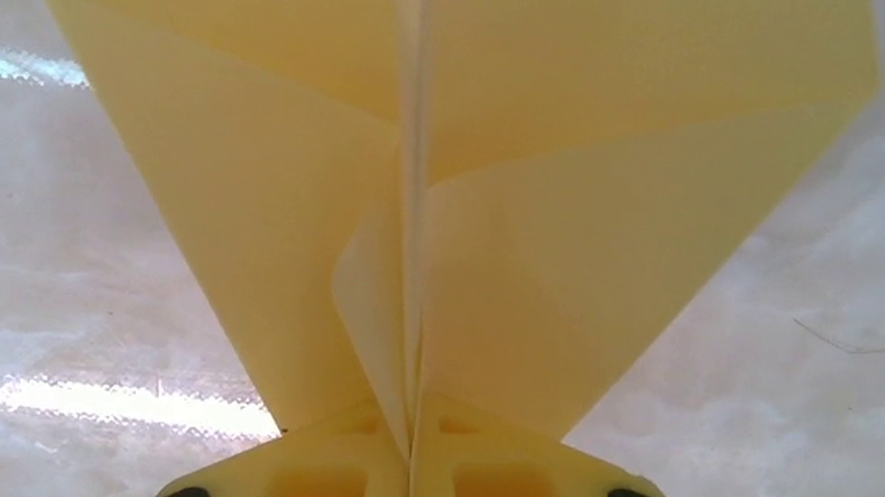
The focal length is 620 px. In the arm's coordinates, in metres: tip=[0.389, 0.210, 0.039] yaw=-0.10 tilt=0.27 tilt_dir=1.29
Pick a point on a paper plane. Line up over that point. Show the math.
Paper plane: at (441, 44)
Spot straight below the gripper: (403, 341)
Gap right in the picture ≈ 0.007 m
Gap up in the picture ≈ 0.058 m
Picture right, in the arm's axes = (cos(yaw), sin(yaw)) = (cos(-0.10), sin(-0.10)) = (0.995, -0.100)
Picture up, in the arm's axes = (-sin(yaw), cos(yaw)) = (0.100, 0.995)
Move = gap right × picture right + gap up × picture up = 0.007 × (0.995, -0.100) + 0.058 × (0.100, 0.995) = (0.013, 0.057) m
New position = tip + move = (0.389, 0.210) + (0.013, 0.057) = (0.402, 0.267) m
Length of the move = √(0.013² + 0.057²) = 0.058 m
Lined up before the move (within 0.02 m)? 0.058 ≥ 0.02, so no
